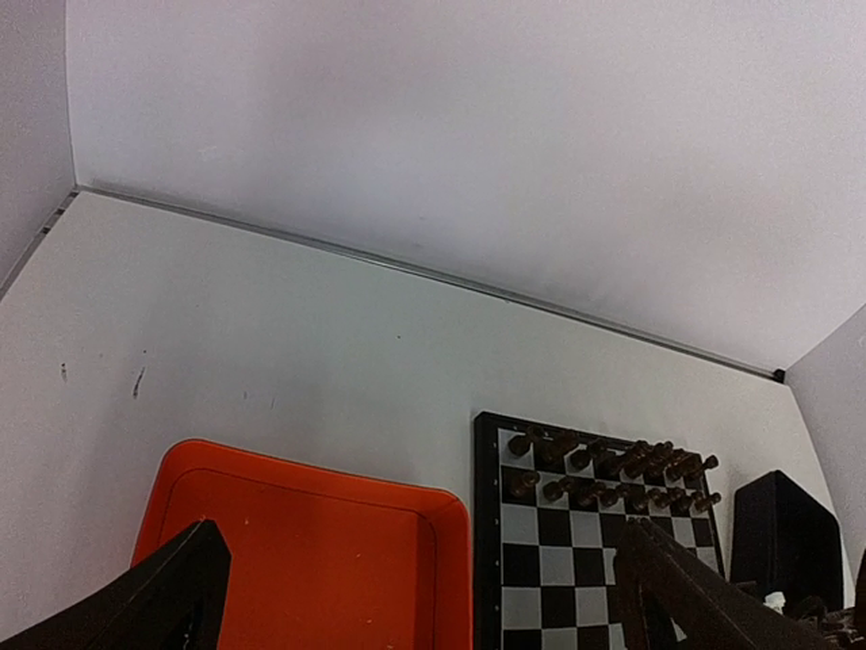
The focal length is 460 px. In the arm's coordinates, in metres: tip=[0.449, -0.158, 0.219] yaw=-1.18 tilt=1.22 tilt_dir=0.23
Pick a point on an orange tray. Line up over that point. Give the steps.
Orange tray: at (347, 561)
Spot straight below the gripper: (289, 616)
Offset right in the picture ≈ 0.035 m
Offset up in the picture ≈ 0.042 m
Picture right, in the arm's axes = (cos(yaw), sin(yaw)) = (cos(-1.18), sin(-1.18)) = (0.381, -0.925)
Picture up, in the arm's axes = (-sin(yaw), cos(yaw)) = (0.925, 0.381)
Move = offset right * picture right + offset up * picture up = 0.035 * (0.381, -0.925) + 0.042 * (0.925, 0.381) = (0.052, -0.016) m
Goal = tip + move = (0.449, -0.158) + (0.052, -0.016) = (0.501, -0.174) m
Length of the move = sqrt(0.052^2 + (-0.016)^2) = 0.054 m
Lined up before moving (within 0.02 m)? 0.054 >= 0.02, so no
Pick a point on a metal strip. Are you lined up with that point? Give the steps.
Metal strip: at (320, 244)
Spot straight below the gripper: (289, 616)
Offset right in the picture ≈ -0.023 m (as if seen from straight overhead; perspective puts the point's pixel right of the landing spot)
Offset up in the picture ≈ 0.352 m
Picture right, in the arm's axes = (cos(yaw), sin(yaw)) = (cos(-1.18), sin(-1.18)) = (0.381, -0.925)
Picture up, in the arm's axes = (-sin(yaw), cos(yaw)) = (0.925, 0.381)
Move = offset right * picture right + offset up * picture up = -0.023 * (0.381, -0.925) + 0.352 * (0.925, 0.381) = (0.317, 0.155) m
Goal = tip + move = (0.449, -0.158) + (0.317, 0.155) = (0.766, -0.003) m
Length of the move = sqrt(0.317^2 + 0.155^2) = 0.353 m
Lined up (within 0.02 m)? 0.353 >= 0.02, so no
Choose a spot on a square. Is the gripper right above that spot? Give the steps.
Square: at (558, 599)
Spot straight below the gripper: (289, 616)
Offset right in the picture ≈ 0.189 m
Offset up in the picture ≈ 0.017 m
Picture right, in the arm's axes = (cos(yaw), sin(yaw)) = (cos(-1.18), sin(-1.18)) = (0.381, -0.925)
Picture up, in the arm's axes = (-sin(yaw), cos(yaw)) = (0.925, 0.381)
Move = offset right * picture right + offset up * picture up = 0.189 * (0.381, -0.925) + 0.017 * (0.925, 0.381) = (0.088, -0.168) m
Goal = tip + move = (0.449, -0.158) + (0.088, -0.168) = (0.537, -0.326) m
Length of the move = sqrt(0.088^2 + (-0.168)^2) = 0.190 m
Lined up (within 0.02 m)? 0.190 >= 0.02, so no
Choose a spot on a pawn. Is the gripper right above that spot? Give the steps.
Pawn: at (524, 481)
Spot straight below the gripper: (289, 616)
Offset right in the picture ≈ 0.154 m
Offset up in the picture ≈ 0.104 m
Picture right, in the arm's axes = (cos(yaw), sin(yaw)) = (cos(-1.18), sin(-1.18)) = (0.381, -0.925)
Picture up, in the arm's axes = (-sin(yaw), cos(yaw)) = (0.925, 0.381)
Move = offset right * picture right + offset up * picture up = 0.154 * (0.381, -0.925) + 0.104 * (0.925, 0.381) = (0.155, -0.103) m
Goal = tip + move = (0.449, -0.158) + (0.155, -0.103) = (0.604, -0.261) m
Length of the move = sqrt(0.155^2 + (-0.103)^2) = 0.186 m
Lined up (within 0.02 m)? 0.186 >= 0.02, so no
